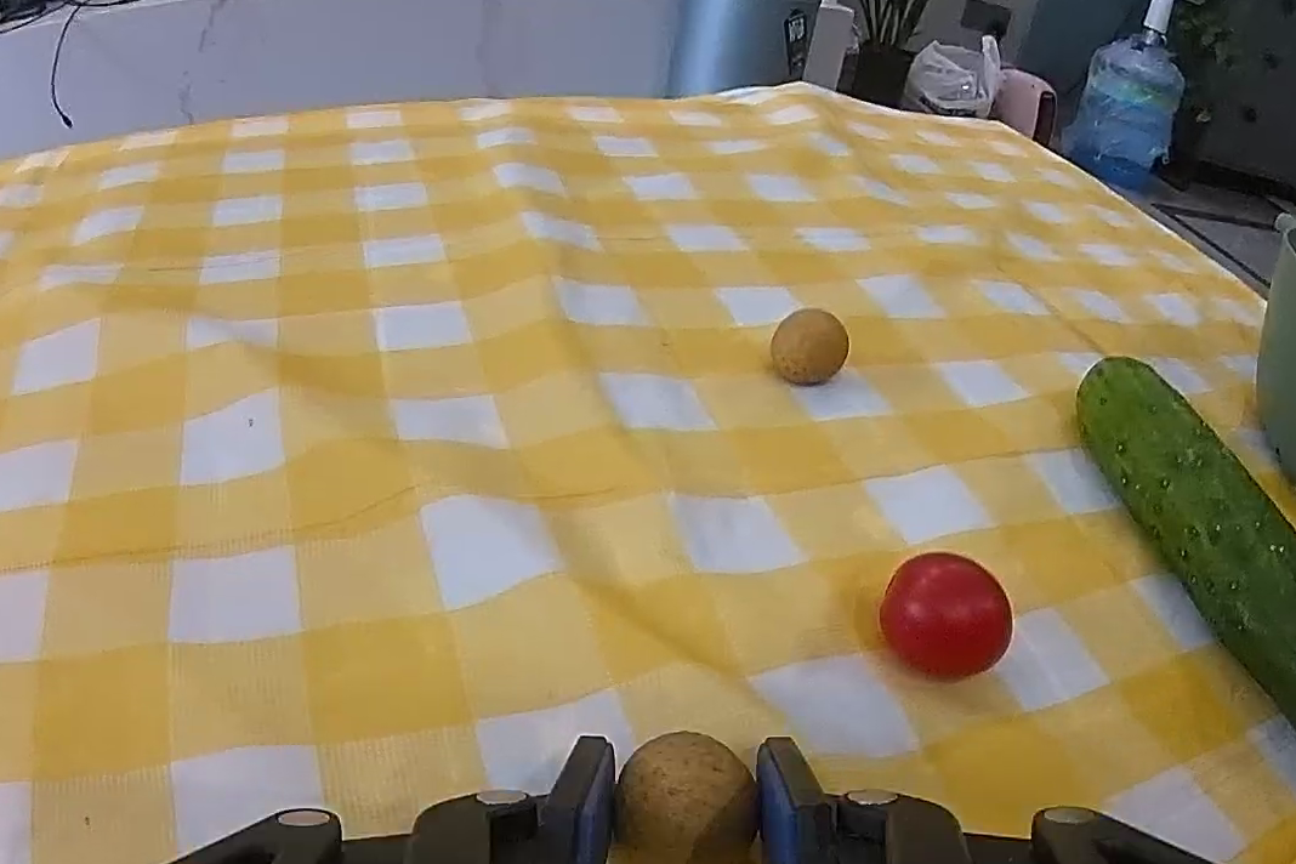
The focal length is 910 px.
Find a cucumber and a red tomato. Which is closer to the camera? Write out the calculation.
Cucumber: pixel (1225, 549), depth: about 22.1 cm
Red tomato: pixel (947, 613), depth: about 19.3 cm
Comparison: 19.3 < 22.1
Closer: red tomato
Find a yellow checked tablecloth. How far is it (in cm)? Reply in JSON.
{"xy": [208, 488], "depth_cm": 20.4}
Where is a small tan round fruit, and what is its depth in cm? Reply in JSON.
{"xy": [686, 803], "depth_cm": 13.4}
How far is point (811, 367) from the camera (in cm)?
28.0
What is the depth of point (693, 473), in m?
0.241
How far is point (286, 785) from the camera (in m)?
0.153
